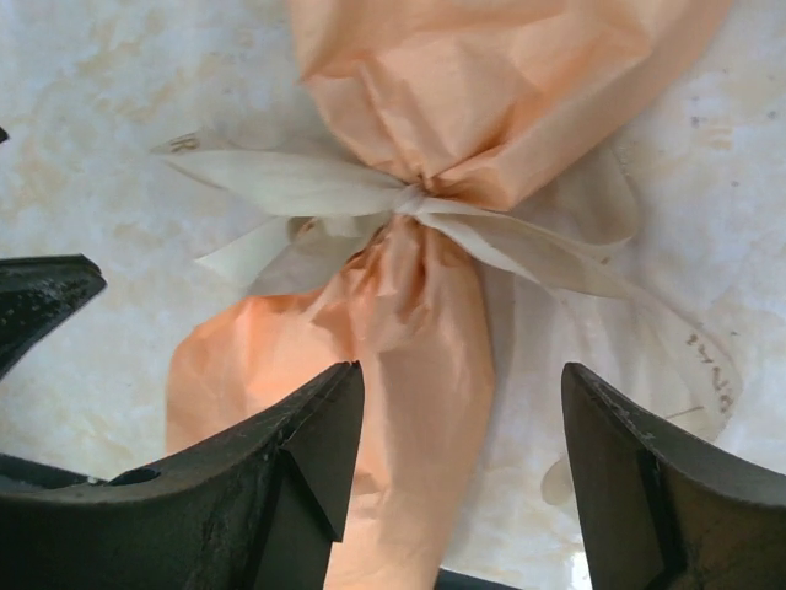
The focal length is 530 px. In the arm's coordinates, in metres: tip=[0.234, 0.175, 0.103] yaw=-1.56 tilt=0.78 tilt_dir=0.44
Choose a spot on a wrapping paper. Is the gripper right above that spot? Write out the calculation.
Wrapping paper: pixel (473, 92)
Spot straight below the gripper: (540, 312)
Offset right in the image: about -0.008 m
Offset up in the image: about 0.081 m
Image right, in the arm's axes = (cos(yaw), sin(yaw)) = (cos(-1.56), sin(-1.56)) = (0.011, -1.000)
Image up, in the arm's axes = (-sin(yaw), cos(yaw)) = (1.000, 0.011)
Move = offset right * image right + offset up * image up = -0.008 * (0.011, -1.000) + 0.081 * (1.000, 0.011) = (0.081, 0.009) m
New position = tip + move = (0.234, 0.175) + (0.081, 0.009) = (0.315, 0.184) m
Length of the move = sqrt(0.081^2 + 0.009^2) = 0.081 m
Lined up (within 0.02 m)? 0.081 >= 0.02, so no
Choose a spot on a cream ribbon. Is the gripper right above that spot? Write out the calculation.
Cream ribbon: pixel (324, 196)
Spot straight below the gripper: (540, 312)
Offset right in the image: about -0.062 m
Offset up in the image: about 0.049 m
Image right, in the arm's axes = (cos(yaw), sin(yaw)) = (cos(-1.56), sin(-1.56)) = (0.011, -1.000)
Image up, in the arm's axes = (-sin(yaw), cos(yaw)) = (1.000, 0.011)
Move = offset right * image right + offset up * image up = -0.062 * (0.011, -1.000) + 0.049 * (1.000, 0.011) = (0.048, 0.063) m
New position = tip + move = (0.234, 0.175) + (0.048, 0.063) = (0.282, 0.238) m
Length of the move = sqrt(0.048^2 + 0.063^2) = 0.079 m
Lined up (within 0.02 m)? 0.079 >= 0.02, so no
